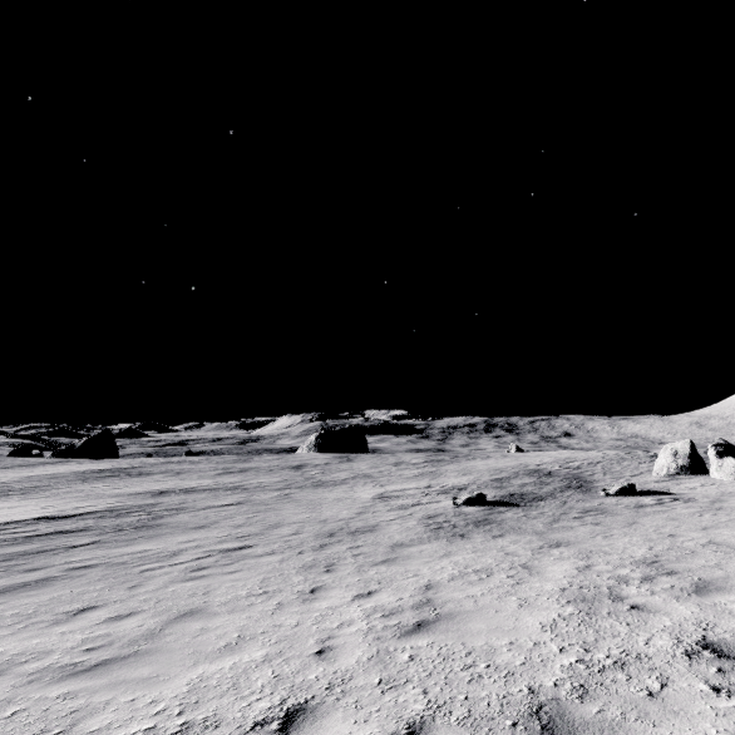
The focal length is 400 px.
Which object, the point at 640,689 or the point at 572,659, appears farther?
the point at 572,659

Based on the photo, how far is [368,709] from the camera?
3.49 metres

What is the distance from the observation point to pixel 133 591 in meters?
8.10

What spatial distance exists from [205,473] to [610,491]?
37.3 metres

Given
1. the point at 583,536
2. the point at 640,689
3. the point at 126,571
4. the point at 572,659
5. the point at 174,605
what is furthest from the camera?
the point at 583,536

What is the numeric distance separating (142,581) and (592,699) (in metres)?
9.06

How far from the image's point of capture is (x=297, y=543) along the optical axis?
11.8 meters

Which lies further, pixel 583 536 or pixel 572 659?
pixel 583 536

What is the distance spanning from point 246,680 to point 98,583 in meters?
6.64

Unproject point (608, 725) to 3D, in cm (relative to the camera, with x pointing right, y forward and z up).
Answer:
(183, 294, -273)

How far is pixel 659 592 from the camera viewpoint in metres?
5.63

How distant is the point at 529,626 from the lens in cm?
488

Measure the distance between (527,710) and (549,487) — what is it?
22126 millimetres

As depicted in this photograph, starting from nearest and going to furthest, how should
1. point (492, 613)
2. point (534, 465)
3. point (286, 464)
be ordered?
point (492, 613)
point (534, 465)
point (286, 464)

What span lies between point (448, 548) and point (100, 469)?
5190cm

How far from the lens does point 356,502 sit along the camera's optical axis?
20.4m

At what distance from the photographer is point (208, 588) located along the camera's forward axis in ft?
26.1

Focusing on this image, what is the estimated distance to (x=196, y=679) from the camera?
174 inches

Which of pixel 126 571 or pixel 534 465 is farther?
pixel 534 465

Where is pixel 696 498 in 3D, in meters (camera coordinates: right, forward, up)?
(12.83, 15.39, -5.22)

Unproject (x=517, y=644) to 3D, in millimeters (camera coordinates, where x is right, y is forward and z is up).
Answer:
(1702, 4443, -3171)

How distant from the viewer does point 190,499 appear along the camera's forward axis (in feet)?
76.6

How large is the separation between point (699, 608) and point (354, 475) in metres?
30.8
